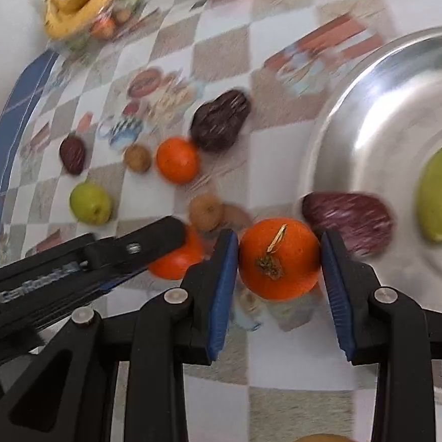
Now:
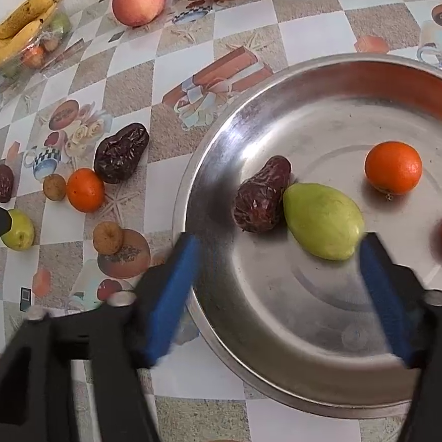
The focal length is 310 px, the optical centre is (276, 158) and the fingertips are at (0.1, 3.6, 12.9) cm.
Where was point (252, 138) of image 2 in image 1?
[372, 108]
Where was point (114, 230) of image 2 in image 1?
[214, 204]
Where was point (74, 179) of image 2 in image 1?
[166, 149]
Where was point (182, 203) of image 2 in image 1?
[303, 174]
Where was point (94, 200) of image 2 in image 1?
[189, 171]
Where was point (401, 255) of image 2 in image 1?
out of view
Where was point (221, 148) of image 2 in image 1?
[342, 116]
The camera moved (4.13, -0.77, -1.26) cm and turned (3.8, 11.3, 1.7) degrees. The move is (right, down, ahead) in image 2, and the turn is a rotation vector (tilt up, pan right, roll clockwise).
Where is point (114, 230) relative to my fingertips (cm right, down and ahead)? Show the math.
In image 1: (214, 204)
Lens distortion: too large to triangulate
Estimated depth ≈ 20.9 cm
Right of the camera ≈ -12.3 cm
Down from the camera ≈ 5.5 cm
From the fingertips = (right, down, depth) - fingertips = (-12.3, 5.5, 20.9) - (0.1, 3.6, 12.9) = (-12.4, 1.9, 8.0) cm
Between the fingers? no
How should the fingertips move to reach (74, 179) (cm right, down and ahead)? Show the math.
In image 1: (166, 149)
Lens distortion: too large to triangulate
Estimated depth ≈ 21.8 cm
Right of the camera ≈ -16.7 cm
Down from the camera ≈ 1.8 cm
From the fingertips = (right, down, depth) - fingertips = (-16.7, 1.8, 21.8) - (0.1, 3.6, 12.9) = (-16.8, -1.8, 8.9) cm
Between the fingers? no
